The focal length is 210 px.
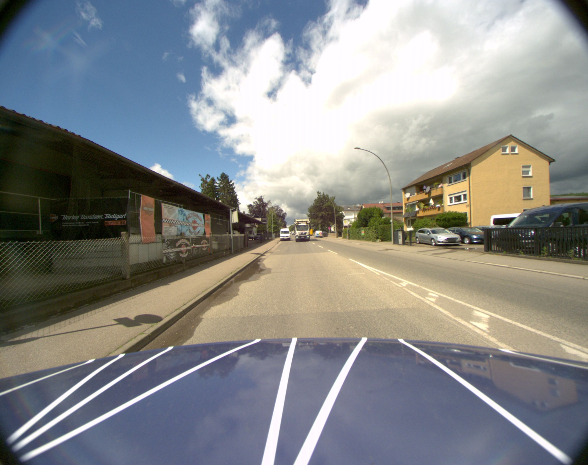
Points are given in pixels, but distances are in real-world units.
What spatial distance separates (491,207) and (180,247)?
3327 centimetres

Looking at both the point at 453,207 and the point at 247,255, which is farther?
the point at 453,207

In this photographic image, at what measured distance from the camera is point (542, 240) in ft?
28.4

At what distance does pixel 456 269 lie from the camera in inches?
334

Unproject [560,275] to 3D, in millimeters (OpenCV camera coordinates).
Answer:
(8693, 1334, 6759)

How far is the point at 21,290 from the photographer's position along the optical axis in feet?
18.0

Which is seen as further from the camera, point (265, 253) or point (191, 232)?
point (265, 253)

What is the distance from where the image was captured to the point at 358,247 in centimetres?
2004

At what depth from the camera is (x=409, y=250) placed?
16.2 m

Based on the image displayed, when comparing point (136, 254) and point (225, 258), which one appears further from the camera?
point (225, 258)

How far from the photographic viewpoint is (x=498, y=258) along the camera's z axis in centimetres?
1022

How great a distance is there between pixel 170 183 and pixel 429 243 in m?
19.4

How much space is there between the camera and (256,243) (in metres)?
31.4

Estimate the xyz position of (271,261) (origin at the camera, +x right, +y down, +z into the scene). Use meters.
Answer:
(-1.41, 1.63, 12.51)

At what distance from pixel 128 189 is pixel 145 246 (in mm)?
6993

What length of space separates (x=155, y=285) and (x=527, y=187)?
3894 centimetres

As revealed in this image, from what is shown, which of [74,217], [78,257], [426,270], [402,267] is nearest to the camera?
[74,217]

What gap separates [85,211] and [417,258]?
1464 centimetres

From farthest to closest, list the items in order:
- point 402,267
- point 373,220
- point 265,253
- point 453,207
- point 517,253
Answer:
1. point 453,207
2. point 373,220
3. point 265,253
4. point 517,253
5. point 402,267

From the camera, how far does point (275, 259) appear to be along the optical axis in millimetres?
13371

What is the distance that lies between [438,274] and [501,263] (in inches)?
171

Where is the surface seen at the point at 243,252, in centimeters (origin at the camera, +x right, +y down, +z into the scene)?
(-437, 150, 1765)

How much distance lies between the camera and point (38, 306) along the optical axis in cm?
426
